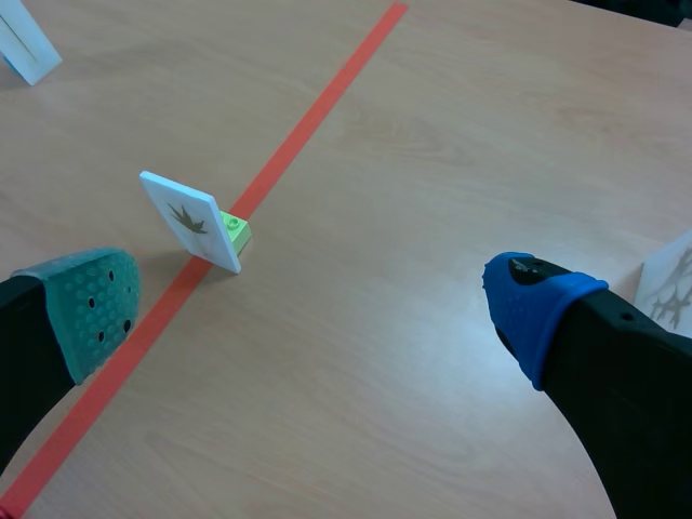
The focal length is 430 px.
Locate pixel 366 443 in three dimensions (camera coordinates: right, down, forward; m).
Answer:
(0.009, 0.129, 0.292)

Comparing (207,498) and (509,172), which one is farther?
(509,172)

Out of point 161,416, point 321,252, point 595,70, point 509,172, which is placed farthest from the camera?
point 595,70

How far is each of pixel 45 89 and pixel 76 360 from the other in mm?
504

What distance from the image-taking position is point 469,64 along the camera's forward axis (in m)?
0.470

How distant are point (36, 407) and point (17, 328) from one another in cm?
1.8

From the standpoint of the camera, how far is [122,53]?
1.588ft

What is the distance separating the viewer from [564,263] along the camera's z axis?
35.4cm

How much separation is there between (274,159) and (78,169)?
190 mm

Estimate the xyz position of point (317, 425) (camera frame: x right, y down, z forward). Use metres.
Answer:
(-0.025, 0.119, 0.297)

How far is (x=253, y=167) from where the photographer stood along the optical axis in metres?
0.404

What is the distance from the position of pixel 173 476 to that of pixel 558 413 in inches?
10.62

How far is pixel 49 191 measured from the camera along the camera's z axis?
393mm

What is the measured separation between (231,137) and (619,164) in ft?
1.240

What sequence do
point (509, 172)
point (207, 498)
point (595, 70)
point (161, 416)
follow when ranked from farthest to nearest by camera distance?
1. point (595, 70)
2. point (509, 172)
3. point (161, 416)
4. point (207, 498)

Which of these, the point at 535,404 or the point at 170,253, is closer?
the point at 535,404

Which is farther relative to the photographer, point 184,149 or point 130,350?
point 184,149

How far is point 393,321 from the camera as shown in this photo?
332 mm

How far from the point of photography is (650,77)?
0.456 metres

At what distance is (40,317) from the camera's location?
0.080m

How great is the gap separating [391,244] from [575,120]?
9.55 inches

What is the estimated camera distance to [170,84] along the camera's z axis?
458 mm

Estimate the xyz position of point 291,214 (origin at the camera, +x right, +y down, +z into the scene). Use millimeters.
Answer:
(-55, -38, 379)
